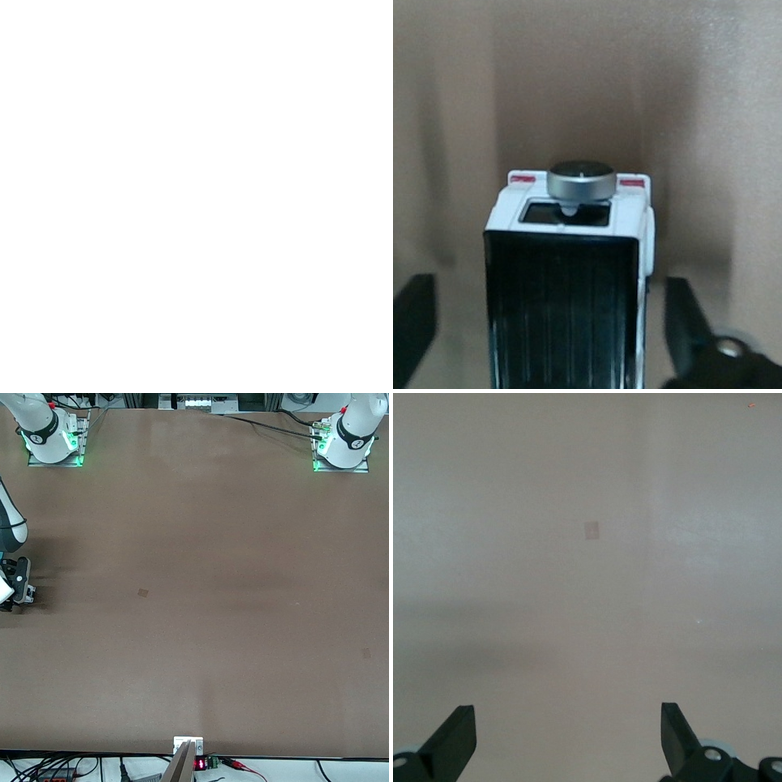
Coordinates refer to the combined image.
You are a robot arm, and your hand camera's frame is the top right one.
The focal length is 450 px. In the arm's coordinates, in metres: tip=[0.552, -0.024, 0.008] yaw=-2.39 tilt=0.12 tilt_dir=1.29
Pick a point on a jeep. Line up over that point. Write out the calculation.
Jeep: pixel (567, 296)
Spot straight below the gripper: (554, 293)
Offset right in the image ~ 0.010 m
Offset up in the image ~ 0.021 m
Image right, in the arm's axes = (cos(yaw), sin(yaw)) = (cos(-2.39), sin(-2.39)) = (-0.731, -0.683)
Image up, in the arm's axes = (-sin(yaw), cos(yaw)) = (0.683, -0.731)
Move = offset right * image right + offset up * image up = 0.010 * (-0.731, -0.683) + 0.021 * (0.683, -0.731) = (0.007, -0.022) m
New position = tip + move = (0.552, -0.024) + (0.007, -0.022) = (0.559, -0.046) m
Distance to move = sqrt(0.007**2 + (-0.022)**2) = 0.023 m
Lined up before moving (within 0.02 m)? 0.023 >= 0.02, so no
